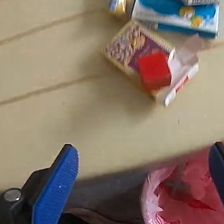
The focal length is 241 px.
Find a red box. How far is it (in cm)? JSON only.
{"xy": [153, 71], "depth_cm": 23.6}
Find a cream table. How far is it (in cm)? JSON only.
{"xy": [8, 87], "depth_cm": 29.3}
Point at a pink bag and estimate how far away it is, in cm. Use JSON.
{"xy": [196, 219], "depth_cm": 54.6}
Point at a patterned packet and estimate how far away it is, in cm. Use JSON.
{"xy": [131, 48], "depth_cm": 27.8}
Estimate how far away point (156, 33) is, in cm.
30.8
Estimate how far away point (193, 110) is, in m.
0.27
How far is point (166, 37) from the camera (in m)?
0.30
